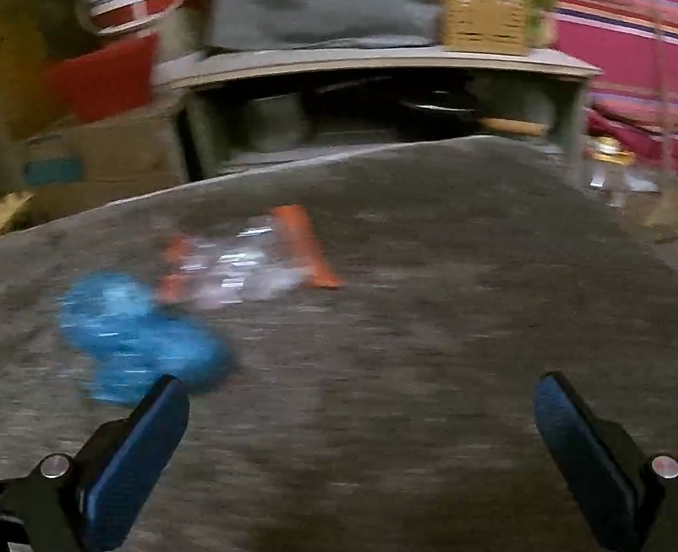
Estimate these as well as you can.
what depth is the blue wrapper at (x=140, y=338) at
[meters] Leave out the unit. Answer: 0.206
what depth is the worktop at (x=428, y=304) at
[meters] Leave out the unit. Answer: 0.255
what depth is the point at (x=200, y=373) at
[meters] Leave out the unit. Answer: 0.203
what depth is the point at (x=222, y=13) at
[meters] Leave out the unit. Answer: 0.770
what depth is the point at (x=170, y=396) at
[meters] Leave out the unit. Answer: 0.098
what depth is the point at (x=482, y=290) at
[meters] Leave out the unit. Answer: 0.259
